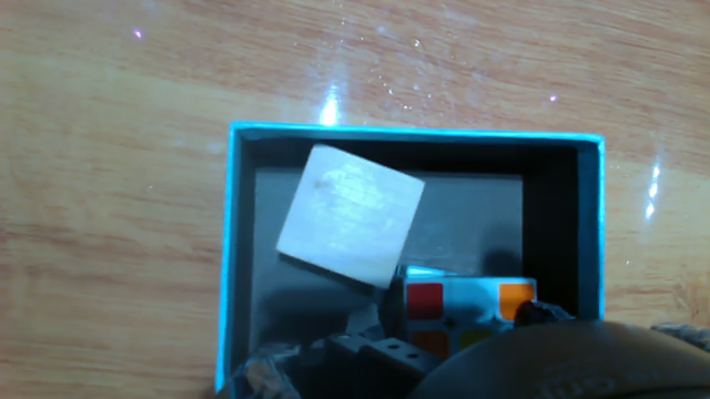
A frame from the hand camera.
Give me the difference in range between pixel (3, 243) and pixel (578, 154), the first being farther. Answer in inches. Answer: 1.3
Give me the difference in range between pixel (494, 48) and pixel (322, 161), the first being farther. Answer in inches. Answer: 2.7
Estimate how far from the lens pixel (191, 349) is. Answer in inches. Answer: 10.0
Depth reading at pixel (220, 201)? Answer in inches. Answer: 10.1
Depth reading at pixel (690, 119)? Answer in inches. Answer: 11.1
How far is pixel (322, 161) from pixel (494, 48)? Answer in inches. Answer: 5.1
